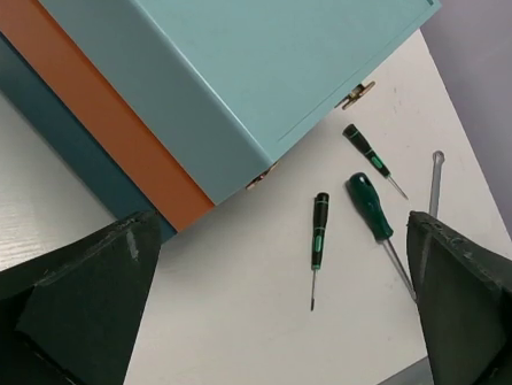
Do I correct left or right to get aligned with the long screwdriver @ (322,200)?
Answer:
Right.
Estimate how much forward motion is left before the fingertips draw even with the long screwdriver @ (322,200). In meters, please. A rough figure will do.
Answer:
0.26 m.
